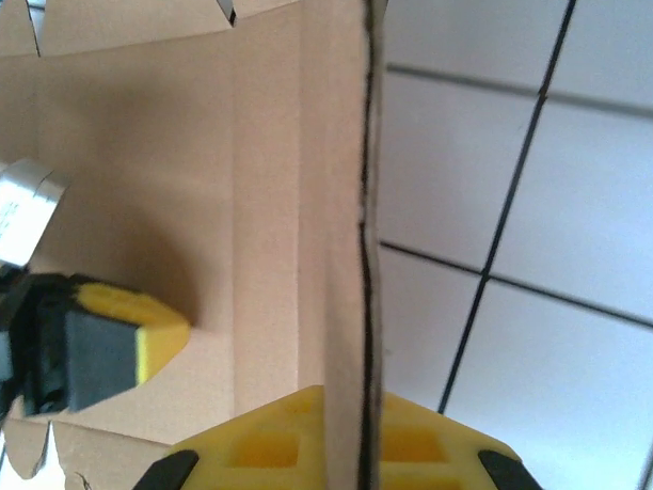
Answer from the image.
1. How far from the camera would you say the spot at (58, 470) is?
Its depth is about 312 millimetres.
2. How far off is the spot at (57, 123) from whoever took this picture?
It's about 318 millimetres away.
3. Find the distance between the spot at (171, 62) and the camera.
I'd say 285 millimetres.
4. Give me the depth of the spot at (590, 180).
I'd say 214 millimetres.
